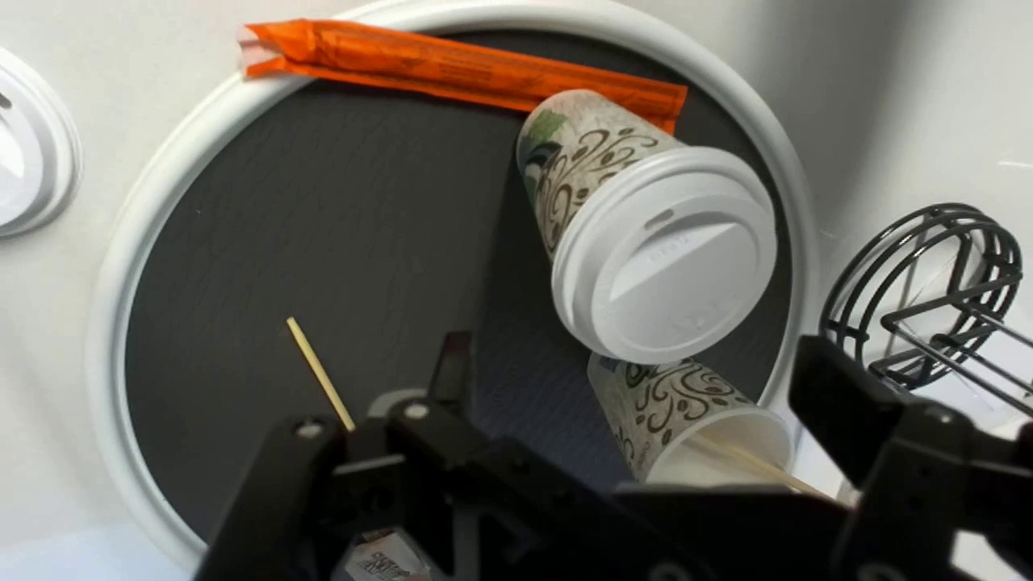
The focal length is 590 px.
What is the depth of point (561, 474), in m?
0.090
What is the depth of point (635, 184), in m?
0.202
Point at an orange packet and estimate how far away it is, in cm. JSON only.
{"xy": [357, 53], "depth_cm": 25.7}
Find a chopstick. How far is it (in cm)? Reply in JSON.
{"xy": [292, 323], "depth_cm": 32.2}
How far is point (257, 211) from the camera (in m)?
0.291
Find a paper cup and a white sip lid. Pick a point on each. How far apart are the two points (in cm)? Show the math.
Paper cup: pixel (679, 414), depth ≈ 30.0 cm
White sip lid: pixel (665, 252), depth ≈ 21.0 cm
Gap across the image ≈ 8.1 cm
Depth gap = 30.0 - 21.0 = 9.0 cm
Straight-line distance = sqrt(gap across the image^2 + depth gap^2) = sqrt(8.1^2 + 9.0^2) = 12.1 cm
